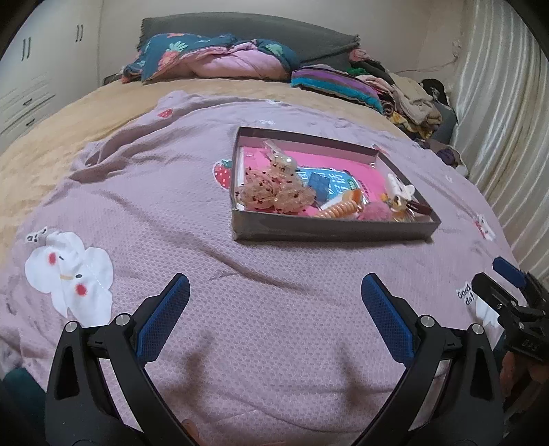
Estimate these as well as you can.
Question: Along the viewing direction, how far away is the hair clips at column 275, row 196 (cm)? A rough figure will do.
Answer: 23 centimetres

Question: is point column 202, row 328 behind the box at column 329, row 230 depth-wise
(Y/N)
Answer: N

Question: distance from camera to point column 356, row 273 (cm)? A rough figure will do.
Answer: 21 centimetres

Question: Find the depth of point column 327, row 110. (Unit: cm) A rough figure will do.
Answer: 74 centimetres

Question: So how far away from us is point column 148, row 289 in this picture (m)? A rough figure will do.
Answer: 0.16 metres

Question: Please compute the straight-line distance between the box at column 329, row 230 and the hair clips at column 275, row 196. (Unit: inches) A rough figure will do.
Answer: 3 inches

